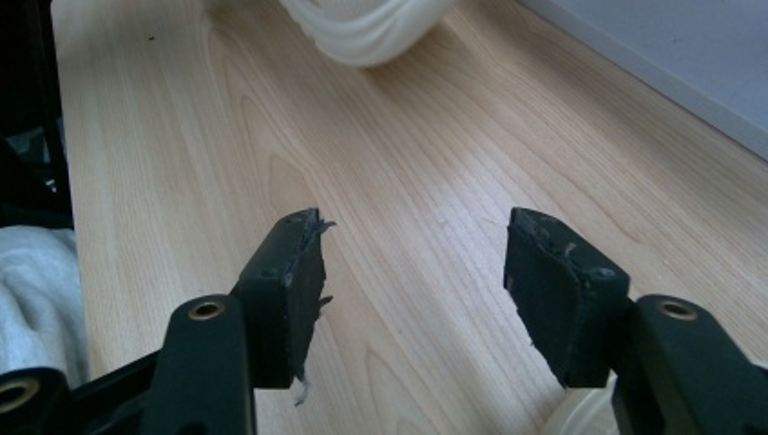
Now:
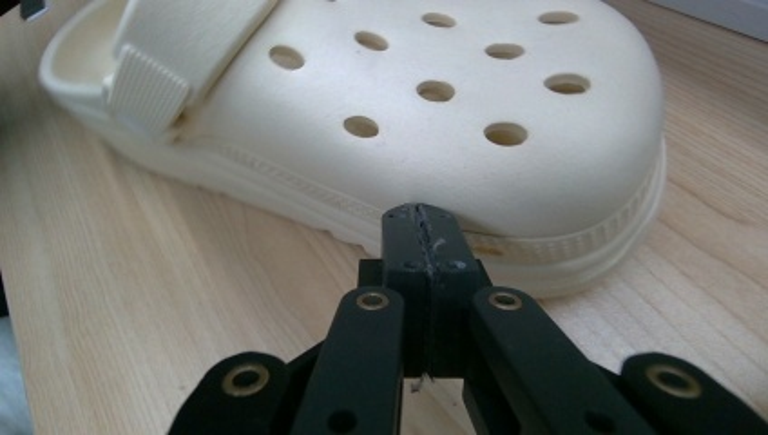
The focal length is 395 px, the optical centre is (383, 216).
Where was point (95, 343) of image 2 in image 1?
[138, 249]
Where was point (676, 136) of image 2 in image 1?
[608, 171]
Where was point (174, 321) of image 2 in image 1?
[202, 242]
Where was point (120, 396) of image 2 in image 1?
[153, 289]
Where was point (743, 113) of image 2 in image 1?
[660, 162]
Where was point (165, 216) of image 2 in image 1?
[207, 163]
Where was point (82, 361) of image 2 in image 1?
[126, 260]
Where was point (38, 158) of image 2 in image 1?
[110, 100]
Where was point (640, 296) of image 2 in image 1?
hidden
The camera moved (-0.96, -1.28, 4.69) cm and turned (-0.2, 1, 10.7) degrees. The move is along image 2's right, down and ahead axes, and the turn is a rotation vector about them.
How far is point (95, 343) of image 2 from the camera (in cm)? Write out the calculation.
In image 1: (138, 249)
Lens distortion: small
With the camera's turn undone = (138, 249) rotated by (0.2, -1, -10.7) degrees = (139, 294)
Parallax in y = 294 - 343 = -49 px
Pixels from centre = 294 - 216 = 78 px
Depth = (focal length * move down - pixels from centre * move ahead) / parallax = (395 * (-1.28) - 78 * 4.69) / (-49) = (-505.6 - 365.82) / (-49) = -871.42 / (-49) = 17.8 cm
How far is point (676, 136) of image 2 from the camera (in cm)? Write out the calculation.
In image 1: (608, 171)
Lens distortion: small
With the camera's turn undone = (608, 171) rotated by (0.2, -1, -10.7) degrees = (587, 130)
Parallax in x = 587 - 676 = -89 px
Pixels from centre = 587 - 383 = 204 px
Depth = (focal length * move right - pixels from centre * move ahead) / parallax = (395 * (-0.96) - 204 * 4.69) / (-89) = (-379.2 - 956.76) / (-89) = -1335.96 / (-89) = 15.0 cm
